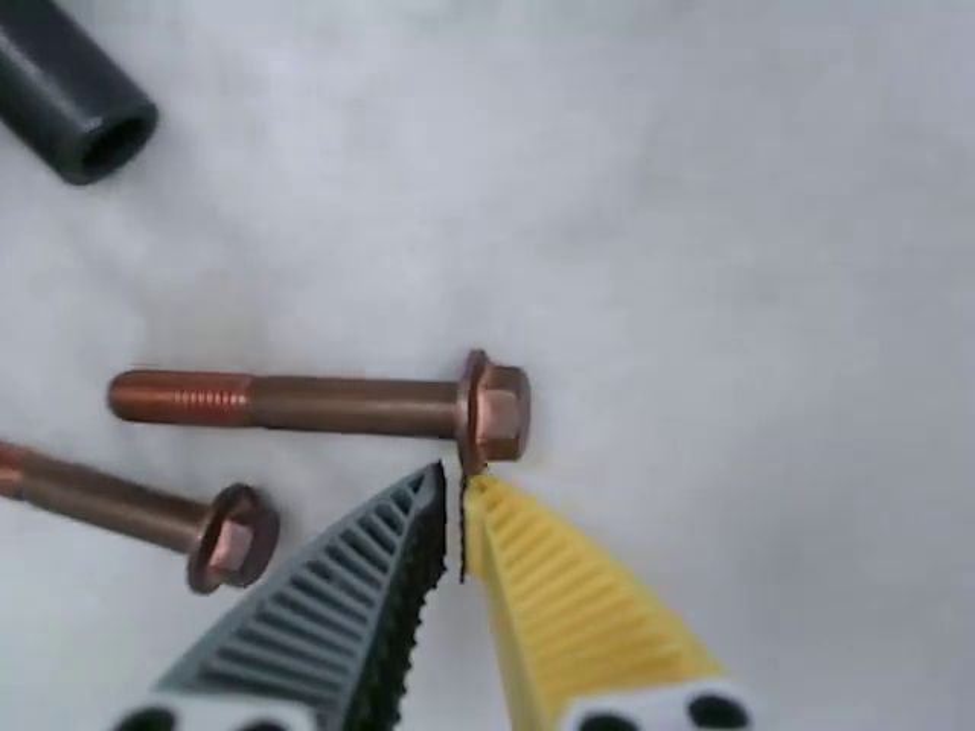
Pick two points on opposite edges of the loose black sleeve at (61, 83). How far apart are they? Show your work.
True size ≈ 2.1 cm
Edges: (13, 132), (98, 47)
Apparent size = √((98 − 13)² + (132 − 47)²) = 120 px
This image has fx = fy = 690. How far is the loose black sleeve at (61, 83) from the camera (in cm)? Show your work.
Depth = focal length × true size / apparent size = 690 × 2.1 / 120 = 12.1 cm
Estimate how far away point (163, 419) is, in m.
0.148
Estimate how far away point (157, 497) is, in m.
0.153
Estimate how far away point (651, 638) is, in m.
0.089
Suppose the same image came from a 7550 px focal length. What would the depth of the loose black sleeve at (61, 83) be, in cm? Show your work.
Depth = focal length × true size / apparent size = 7550 × 2.1 / 120 = 132.1 cm
